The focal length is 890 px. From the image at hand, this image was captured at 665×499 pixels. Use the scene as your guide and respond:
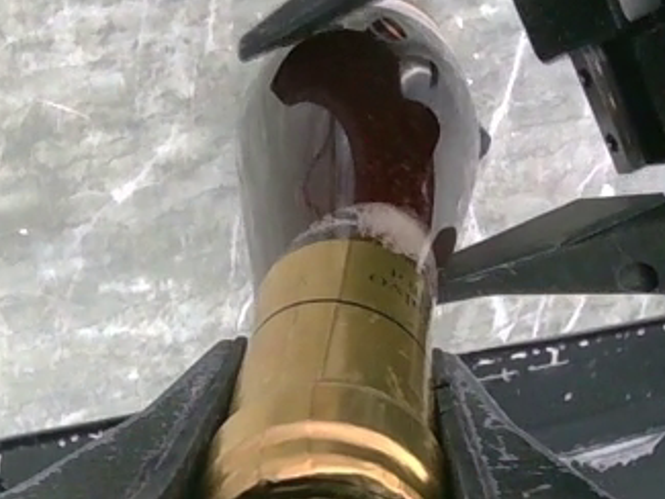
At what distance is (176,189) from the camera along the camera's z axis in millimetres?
379

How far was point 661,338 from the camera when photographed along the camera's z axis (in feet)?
1.63

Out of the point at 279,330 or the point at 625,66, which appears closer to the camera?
the point at 279,330

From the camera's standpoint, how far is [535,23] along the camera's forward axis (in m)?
0.24

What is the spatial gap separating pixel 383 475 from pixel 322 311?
0.03m

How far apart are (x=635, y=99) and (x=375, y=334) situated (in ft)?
0.51

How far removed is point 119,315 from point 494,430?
0.952 ft

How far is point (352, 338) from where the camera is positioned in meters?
0.11

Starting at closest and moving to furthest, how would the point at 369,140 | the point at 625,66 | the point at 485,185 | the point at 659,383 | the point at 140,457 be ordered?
the point at 140,457, the point at 369,140, the point at 625,66, the point at 485,185, the point at 659,383

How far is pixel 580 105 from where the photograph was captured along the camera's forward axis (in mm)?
461

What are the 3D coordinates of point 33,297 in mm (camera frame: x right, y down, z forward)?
(-119, 19, 359)

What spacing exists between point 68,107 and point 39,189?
3.5 cm

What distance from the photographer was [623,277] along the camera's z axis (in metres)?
0.20

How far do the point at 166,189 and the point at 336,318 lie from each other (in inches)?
10.66

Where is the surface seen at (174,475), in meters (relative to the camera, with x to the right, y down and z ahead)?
(-0.016, 0.023, 0.091)

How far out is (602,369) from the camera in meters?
0.48

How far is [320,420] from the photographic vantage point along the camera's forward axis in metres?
0.10

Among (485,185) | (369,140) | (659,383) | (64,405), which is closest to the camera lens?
(369,140)

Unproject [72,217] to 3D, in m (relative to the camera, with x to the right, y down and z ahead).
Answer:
(-0.104, -0.013, 0.362)

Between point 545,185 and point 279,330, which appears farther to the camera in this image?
point 545,185

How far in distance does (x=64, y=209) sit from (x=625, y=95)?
0.23 metres

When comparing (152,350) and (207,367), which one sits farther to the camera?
(152,350)

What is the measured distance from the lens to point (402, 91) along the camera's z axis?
19.0 cm
